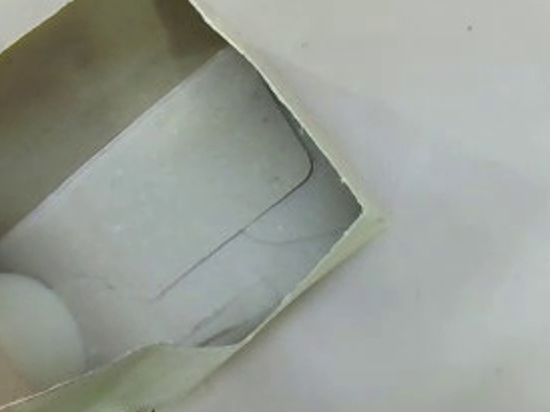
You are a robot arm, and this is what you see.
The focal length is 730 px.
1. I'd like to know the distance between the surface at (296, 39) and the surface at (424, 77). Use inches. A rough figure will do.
2
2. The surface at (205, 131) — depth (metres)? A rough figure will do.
0.25
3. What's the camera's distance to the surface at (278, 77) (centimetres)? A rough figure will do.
25
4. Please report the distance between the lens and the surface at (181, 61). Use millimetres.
243
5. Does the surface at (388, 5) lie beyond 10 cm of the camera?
Yep
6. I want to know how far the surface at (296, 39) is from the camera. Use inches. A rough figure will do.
10
